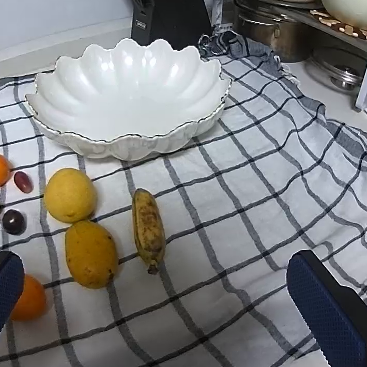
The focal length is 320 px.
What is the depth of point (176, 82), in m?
0.518
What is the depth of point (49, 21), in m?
0.596
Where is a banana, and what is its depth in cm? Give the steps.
Pixel: (148, 228)
Edges: (133, 231), (164, 228)
Size in pixels = √((164 - 133)² + (231 - 228)²) = 31 px
Physical size ≈ 3.0 cm
Depth = focal length · physical size / size in pixels = 320 · 3.0 / 31 = 31.0 cm
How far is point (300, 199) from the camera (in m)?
0.352
